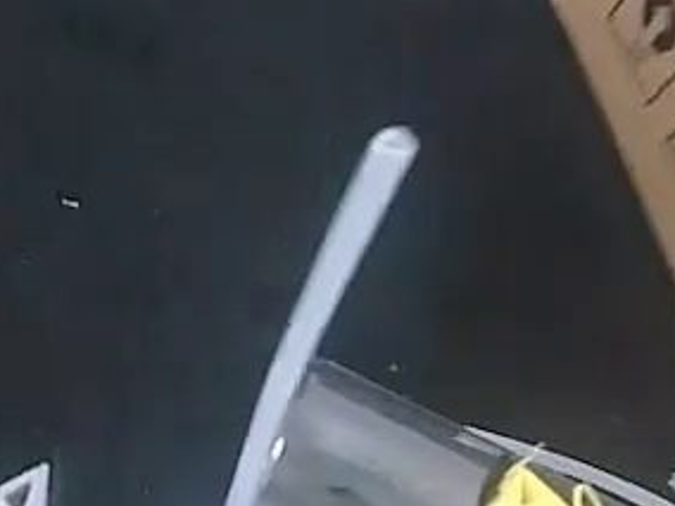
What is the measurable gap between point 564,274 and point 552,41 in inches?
2.36

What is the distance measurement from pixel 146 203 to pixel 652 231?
0.111 m

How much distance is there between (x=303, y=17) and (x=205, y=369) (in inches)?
3.55

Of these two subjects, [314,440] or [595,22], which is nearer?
[314,440]

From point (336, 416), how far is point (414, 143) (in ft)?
0.286

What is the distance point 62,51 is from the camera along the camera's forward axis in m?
0.242

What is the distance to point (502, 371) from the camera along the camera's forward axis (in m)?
0.230

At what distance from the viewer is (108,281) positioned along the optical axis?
22.1cm

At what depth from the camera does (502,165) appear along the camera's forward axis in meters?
0.252

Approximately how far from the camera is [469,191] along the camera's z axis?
0.247 m

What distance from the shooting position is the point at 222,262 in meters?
0.228

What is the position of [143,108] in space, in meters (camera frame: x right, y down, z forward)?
(-0.043, -0.032, 0.240)

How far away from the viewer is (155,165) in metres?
0.235

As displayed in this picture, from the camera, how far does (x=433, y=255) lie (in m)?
0.239

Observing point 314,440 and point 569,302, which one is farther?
point 569,302

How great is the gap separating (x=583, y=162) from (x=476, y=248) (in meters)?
0.034

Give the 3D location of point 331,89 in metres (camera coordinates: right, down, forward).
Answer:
(-0.002, -0.037, 0.252)

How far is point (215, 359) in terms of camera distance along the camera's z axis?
8.60 inches

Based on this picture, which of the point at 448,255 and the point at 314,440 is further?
the point at 448,255

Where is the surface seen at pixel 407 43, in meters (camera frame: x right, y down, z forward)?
(0.016, -0.048, 0.261)

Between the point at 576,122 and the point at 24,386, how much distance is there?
5.43 inches
